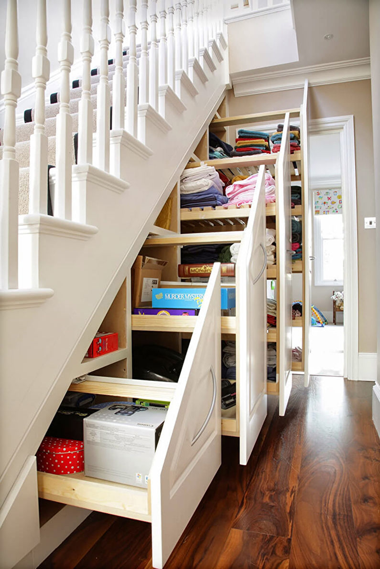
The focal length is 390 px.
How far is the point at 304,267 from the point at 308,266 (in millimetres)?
131

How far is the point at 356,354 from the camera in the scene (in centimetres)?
283

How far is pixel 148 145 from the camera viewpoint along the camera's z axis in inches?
61.6

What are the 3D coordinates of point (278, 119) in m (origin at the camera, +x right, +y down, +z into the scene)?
(0.58, -1.09, 2.57)

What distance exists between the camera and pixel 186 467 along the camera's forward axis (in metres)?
0.96

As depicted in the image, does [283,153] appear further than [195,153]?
No

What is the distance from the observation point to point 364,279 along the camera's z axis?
2.83m

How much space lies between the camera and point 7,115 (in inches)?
34.3

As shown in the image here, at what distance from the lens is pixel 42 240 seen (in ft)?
3.11

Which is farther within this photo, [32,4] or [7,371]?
[32,4]

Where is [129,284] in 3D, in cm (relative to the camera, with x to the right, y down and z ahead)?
(-22, 0, 145)

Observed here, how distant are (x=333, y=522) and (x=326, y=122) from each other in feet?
8.87

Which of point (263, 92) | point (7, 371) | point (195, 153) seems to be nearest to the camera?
point (7, 371)

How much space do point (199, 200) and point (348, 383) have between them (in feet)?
5.64

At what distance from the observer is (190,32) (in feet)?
6.74

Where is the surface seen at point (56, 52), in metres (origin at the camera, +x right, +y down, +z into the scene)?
(-1.08, -1.86, 3.14)

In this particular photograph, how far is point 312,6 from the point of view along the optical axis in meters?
2.17

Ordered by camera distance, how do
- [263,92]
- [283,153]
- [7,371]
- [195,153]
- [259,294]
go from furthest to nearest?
1. [263,92]
2. [195,153]
3. [283,153]
4. [259,294]
5. [7,371]

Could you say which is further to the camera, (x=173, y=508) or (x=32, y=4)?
(x=32, y=4)

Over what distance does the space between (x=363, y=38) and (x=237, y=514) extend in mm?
2786

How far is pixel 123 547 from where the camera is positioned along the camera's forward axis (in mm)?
998

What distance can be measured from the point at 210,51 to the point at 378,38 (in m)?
0.94

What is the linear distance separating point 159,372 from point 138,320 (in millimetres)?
248
